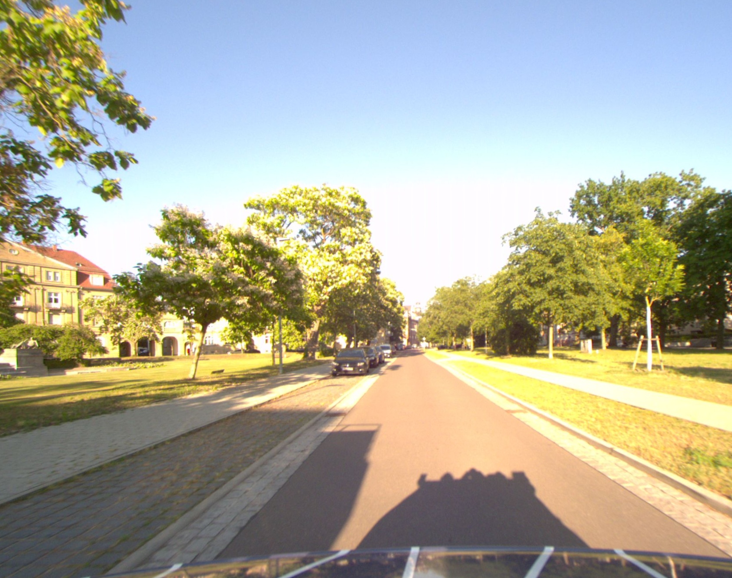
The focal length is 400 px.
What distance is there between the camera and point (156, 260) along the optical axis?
52.7 ft

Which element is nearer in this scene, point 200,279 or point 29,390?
point 200,279

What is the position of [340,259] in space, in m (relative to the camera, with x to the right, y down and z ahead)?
(-1.79, -2.23, 33.60)

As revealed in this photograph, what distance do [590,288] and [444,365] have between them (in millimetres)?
10615

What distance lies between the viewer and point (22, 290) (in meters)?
8.14

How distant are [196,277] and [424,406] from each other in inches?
338

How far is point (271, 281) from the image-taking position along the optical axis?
13.6 m

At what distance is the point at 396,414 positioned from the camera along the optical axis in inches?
366

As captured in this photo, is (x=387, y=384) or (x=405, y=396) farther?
(x=387, y=384)

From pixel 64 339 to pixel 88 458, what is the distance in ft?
205

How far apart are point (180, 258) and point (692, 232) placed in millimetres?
43942

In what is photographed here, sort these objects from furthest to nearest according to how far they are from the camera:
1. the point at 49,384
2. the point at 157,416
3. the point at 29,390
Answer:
the point at 49,384 → the point at 29,390 → the point at 157,416

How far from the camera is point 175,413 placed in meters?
9.99

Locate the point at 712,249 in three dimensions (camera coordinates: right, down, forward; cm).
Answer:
(3253, -386, 3417)

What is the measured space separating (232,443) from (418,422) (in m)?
3.62

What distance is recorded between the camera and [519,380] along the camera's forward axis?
14.5m

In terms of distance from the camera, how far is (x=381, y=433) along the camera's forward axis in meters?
7.39

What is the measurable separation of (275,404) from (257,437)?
166 inches

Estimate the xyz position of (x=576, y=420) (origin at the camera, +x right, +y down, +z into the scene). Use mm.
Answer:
(4381, 2680, 7402)

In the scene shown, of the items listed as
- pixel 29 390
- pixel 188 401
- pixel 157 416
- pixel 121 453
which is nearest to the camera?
pixel 121 453

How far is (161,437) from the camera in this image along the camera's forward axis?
745cm

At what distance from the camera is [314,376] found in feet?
66.1
